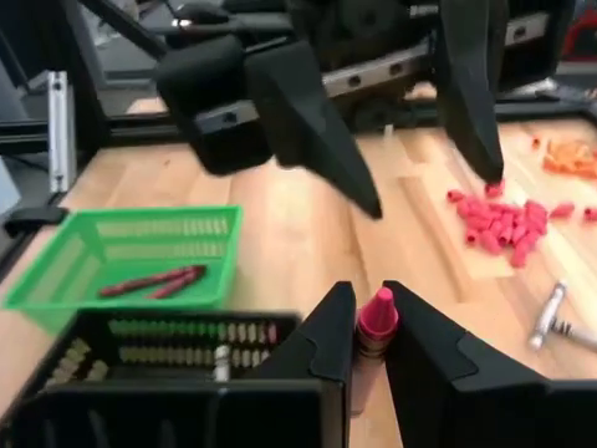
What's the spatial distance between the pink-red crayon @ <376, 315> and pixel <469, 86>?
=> Approximately 105 millimetres.
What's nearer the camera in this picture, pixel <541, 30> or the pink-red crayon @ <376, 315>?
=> It's the pink-red crayon @ <376, 315>.
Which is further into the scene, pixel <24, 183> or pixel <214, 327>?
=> Pixel <24, 183> lies farther out.
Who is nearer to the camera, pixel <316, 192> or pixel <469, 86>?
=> pixel <469, 86>
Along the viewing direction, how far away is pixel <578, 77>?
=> About 2844 millimetres.
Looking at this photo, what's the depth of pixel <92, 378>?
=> 283 millimetres.
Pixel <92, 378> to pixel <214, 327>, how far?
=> Looks like 91 millimetres.
